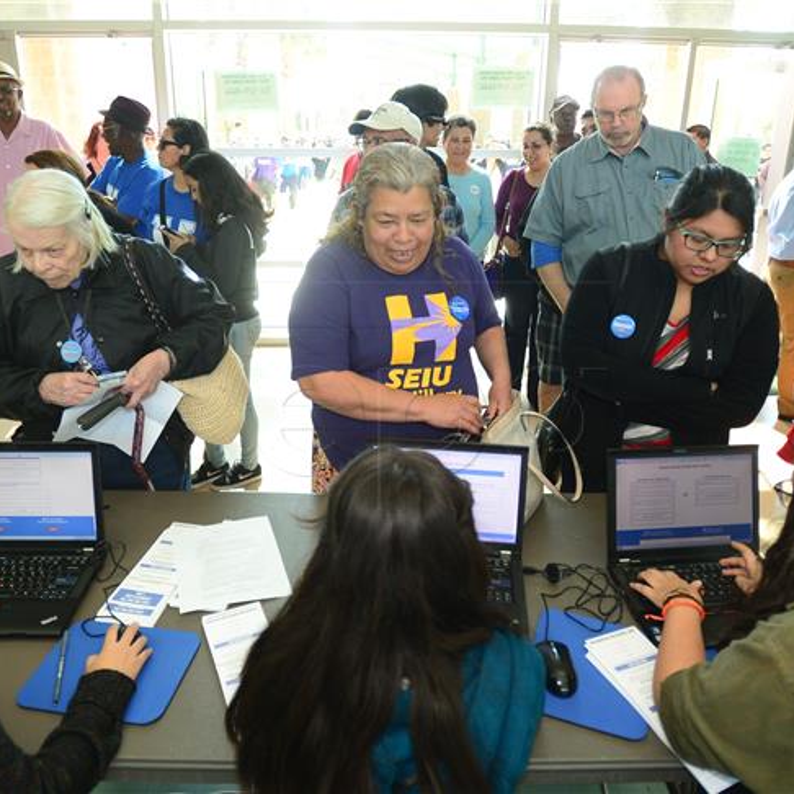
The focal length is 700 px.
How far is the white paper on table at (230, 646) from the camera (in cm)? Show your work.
Endpoints: (203, 615), (230, 701)
Actual size ≈ 16.6 cm
Apparent size = √((230 - 203)² + (701 - 615)²) = 90 px
Depth = focal length × actual size / apparent size = 700 × 16.6 / 90 = 129.1 cm
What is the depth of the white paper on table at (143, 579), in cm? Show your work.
Endpoints: (179, 525), (110, 620)
Actual size ≈ 23.5 cm
Apparent size = √((179 - 110)² + (620 - 525)²) = 117 px
Depth = focal length × actual size / apparent size = 700 × 23.5 / 117 = 140.6 cm
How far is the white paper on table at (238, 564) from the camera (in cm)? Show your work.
Endpoints: (176, 582), (290, 581)
Actual size ≈ 24.0 cm
Apparent size = √((290 - 176)² + (582 - 581)²) = 114 px
Depth = focal length × actual size / apparent size = 700 × 24.0 / 114 = 147.4 cm
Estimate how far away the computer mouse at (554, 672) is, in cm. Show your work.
Endpoints: (551, 639), (565, 698)
Actual size ≈ 10.2 cm
Apparent size = √((565 - 551)² + (698 - 639)²) = 61 px
Depth = focal length × actual size / apparent size = 700 × 10.2 / 61 = 117.0 cm
